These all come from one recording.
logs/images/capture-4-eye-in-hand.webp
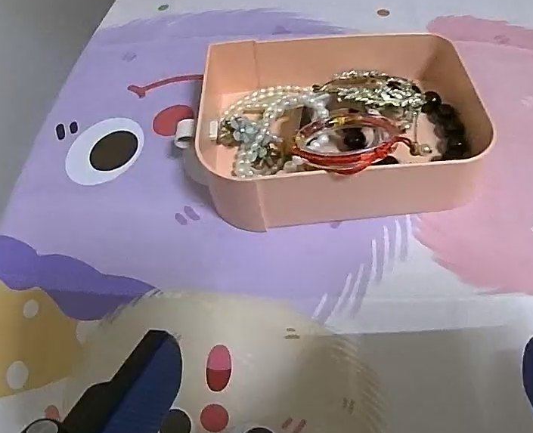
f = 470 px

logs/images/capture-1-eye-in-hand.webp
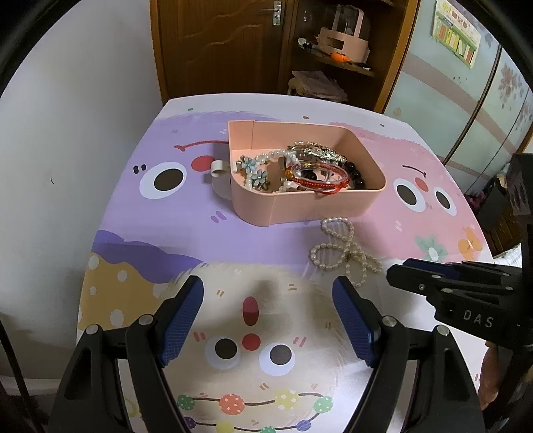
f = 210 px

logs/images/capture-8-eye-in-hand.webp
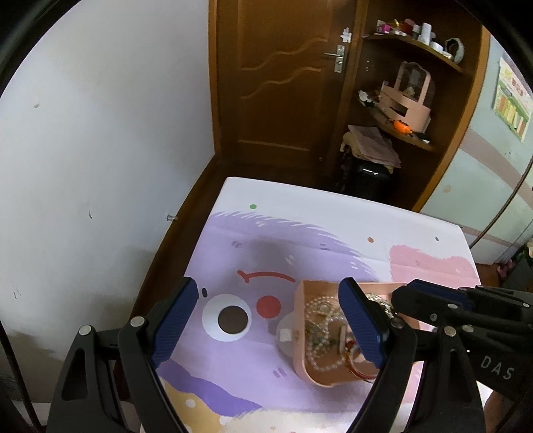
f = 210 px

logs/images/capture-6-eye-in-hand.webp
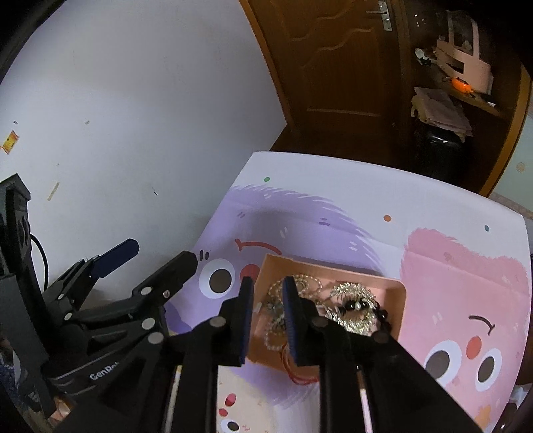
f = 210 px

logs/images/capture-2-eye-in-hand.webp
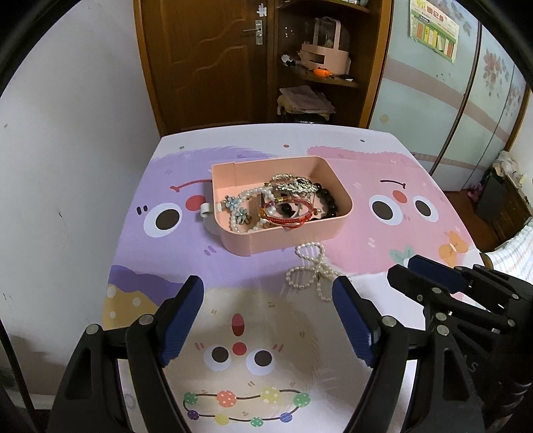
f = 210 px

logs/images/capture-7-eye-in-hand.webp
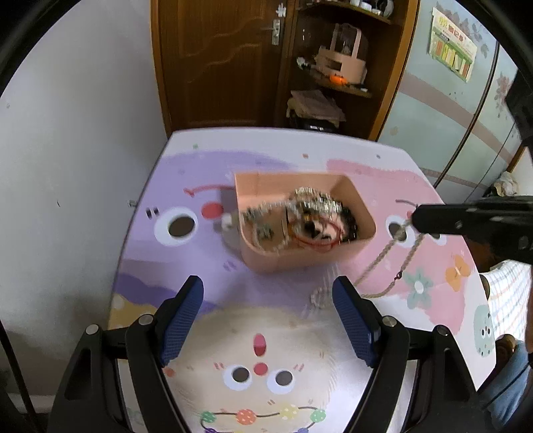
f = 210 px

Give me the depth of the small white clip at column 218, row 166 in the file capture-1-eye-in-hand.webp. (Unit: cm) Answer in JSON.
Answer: {"value_cm": 20.7}
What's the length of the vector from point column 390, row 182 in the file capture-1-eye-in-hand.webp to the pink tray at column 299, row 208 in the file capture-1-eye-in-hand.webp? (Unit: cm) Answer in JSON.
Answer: {"value_cm": 18.6}
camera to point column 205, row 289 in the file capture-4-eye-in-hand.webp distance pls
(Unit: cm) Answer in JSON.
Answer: {"value_cm": 26.0}
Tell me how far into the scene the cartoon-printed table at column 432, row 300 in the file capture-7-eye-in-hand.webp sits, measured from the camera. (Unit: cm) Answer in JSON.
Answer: {"value_cm": 22.3}
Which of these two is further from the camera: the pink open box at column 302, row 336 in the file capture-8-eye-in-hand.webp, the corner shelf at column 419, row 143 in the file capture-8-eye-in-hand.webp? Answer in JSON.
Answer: {"value": "corner shelf"}
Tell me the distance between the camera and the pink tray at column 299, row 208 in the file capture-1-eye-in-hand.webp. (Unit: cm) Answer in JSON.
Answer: {"value_cm": 19.3}
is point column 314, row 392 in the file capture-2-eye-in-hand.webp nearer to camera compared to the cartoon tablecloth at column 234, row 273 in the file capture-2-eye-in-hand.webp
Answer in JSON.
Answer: {"value": true}
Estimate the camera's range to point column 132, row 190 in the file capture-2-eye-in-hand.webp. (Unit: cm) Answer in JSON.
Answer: {"value_cm": 99.5}
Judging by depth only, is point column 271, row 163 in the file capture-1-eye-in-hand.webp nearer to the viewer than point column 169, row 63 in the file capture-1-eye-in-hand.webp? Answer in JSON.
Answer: {"value": true}
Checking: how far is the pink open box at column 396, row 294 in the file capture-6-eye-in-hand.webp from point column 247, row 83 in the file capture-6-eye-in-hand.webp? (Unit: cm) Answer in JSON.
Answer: {"value_cm": 121.8}
